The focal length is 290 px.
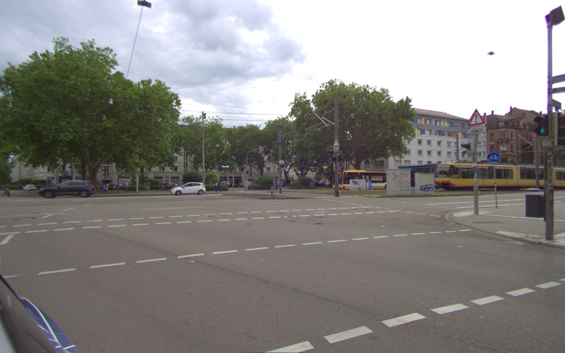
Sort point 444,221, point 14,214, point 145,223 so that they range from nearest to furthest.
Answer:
point 145,223 → point 444,221 → point 14,214

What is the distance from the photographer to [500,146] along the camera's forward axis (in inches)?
3139

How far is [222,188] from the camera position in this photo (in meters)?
44.9

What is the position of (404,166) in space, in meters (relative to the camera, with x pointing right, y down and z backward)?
(32.92, -2.39, -76.36)

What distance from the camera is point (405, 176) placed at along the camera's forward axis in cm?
2362

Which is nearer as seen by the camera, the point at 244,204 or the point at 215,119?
the point at 244,204

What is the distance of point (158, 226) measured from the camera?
32.1ft

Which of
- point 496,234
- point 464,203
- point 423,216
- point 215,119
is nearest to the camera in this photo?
point 496,234

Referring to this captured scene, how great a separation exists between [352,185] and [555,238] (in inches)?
1153

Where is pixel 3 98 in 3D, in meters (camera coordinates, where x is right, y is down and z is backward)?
(-32.49, -8.88, -34.79)

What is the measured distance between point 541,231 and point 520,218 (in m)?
3.11

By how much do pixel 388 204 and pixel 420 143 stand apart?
226 ft

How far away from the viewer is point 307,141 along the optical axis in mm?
56968

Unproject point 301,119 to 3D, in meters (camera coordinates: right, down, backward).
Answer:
(5.07, -11.99, -64.68)

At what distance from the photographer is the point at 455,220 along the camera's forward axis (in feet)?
38.6

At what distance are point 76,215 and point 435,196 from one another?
24.5m

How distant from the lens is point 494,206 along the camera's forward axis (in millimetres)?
17397

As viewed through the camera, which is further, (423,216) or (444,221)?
(423,216)

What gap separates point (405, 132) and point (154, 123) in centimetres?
4052

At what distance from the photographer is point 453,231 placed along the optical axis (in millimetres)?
9157

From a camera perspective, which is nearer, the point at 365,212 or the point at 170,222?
the point at 170,222

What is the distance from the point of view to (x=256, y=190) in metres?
47.2

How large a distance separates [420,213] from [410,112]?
145ft
